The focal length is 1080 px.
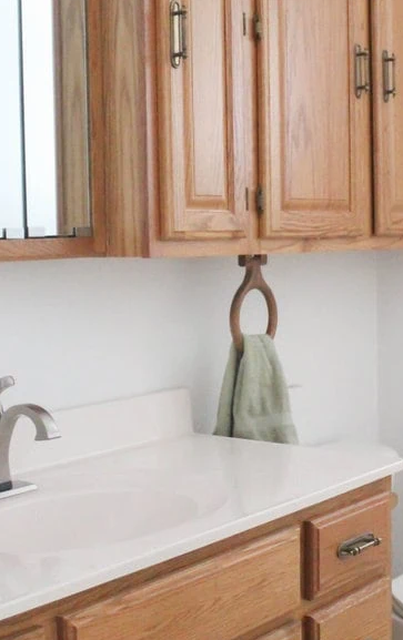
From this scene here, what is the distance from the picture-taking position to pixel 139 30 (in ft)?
6.34

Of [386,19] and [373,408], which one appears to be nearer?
[386,19]

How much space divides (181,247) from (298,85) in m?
0.53

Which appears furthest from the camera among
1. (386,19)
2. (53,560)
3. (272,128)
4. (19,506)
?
(386,19)

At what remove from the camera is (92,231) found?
6.62 ft

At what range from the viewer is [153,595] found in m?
1.57

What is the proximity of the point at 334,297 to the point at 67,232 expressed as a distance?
4.02 ft

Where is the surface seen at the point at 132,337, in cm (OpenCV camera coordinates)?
(-15, 4, 235)

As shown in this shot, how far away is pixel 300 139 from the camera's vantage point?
2337mm

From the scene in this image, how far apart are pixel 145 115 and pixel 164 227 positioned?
0.67 feet

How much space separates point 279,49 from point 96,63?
46 cm

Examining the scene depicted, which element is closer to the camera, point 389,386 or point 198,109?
point 198,109

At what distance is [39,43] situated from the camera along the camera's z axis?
6.34ft

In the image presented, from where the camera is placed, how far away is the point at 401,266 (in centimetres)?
315

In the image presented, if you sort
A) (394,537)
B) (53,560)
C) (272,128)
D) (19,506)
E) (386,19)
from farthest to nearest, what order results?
(394,537)
(386,19)
(272,128)
(19,506)
(53,560)

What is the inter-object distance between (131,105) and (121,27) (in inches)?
5.7

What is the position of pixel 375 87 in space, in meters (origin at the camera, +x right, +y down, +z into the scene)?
(0.42, -0.56, 2.61)

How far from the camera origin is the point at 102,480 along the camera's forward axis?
2005mm

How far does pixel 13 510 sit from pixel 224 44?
0.97 metres

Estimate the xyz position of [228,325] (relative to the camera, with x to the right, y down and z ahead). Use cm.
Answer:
(6, 1, 262)

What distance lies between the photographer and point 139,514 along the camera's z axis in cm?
194

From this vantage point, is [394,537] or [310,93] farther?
[394,537]

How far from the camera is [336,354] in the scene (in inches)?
120
